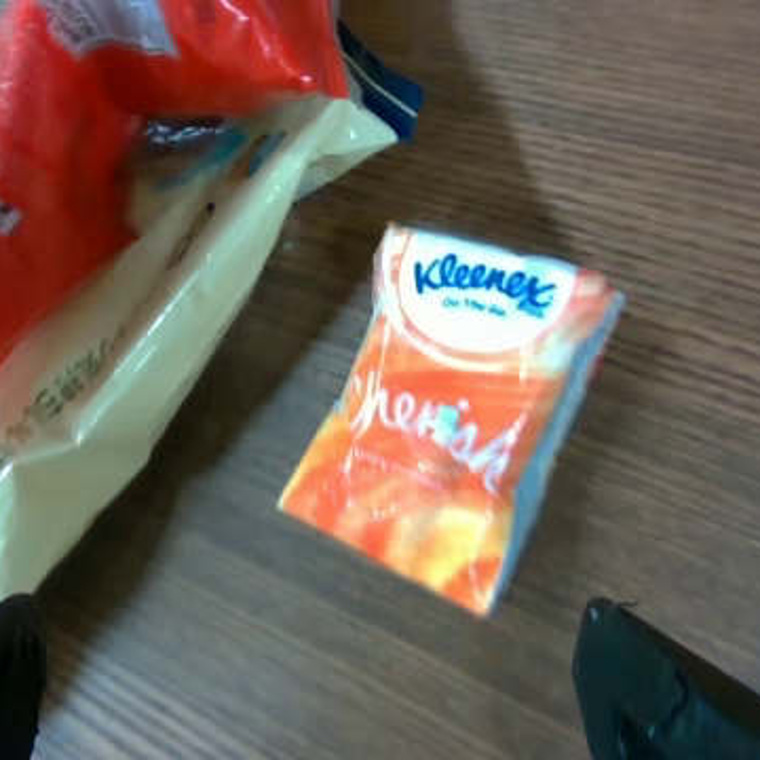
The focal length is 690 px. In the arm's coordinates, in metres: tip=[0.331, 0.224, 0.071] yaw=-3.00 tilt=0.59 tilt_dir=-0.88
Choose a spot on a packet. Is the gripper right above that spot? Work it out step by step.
Packet: at (423, 473)
Spot straight below the gripper: (394, 558)
Gap right in the image ≈ 0.007 m
Gap up in the image ≈ 0.018 m
Image right, in the arm's axes = (cos(yaw), sin(yaw)) = (cos(-3.00), sin(-3.00)) = (-0.990, -0.141)
Image up, in the arm's axes = (-sin(yaw), cos(yaw)) = (0.141, -0.990)
Move = gap right * image right + gap up * image up = 0.007 * (-0.990, -0.141) + 0.018 * (0.141, -0.990) = (-0.004, -0.019) m
Goal = tip + move = (0.331, 0.224) + (-0.004, -0.019) = (0.327, 0.205) m
Length of the move = sqrt((-0.004)^2 + (-0.019)^2) = 0.019 m
Lined up (within 0.02 m)? 0.019 < 0.02, so yes
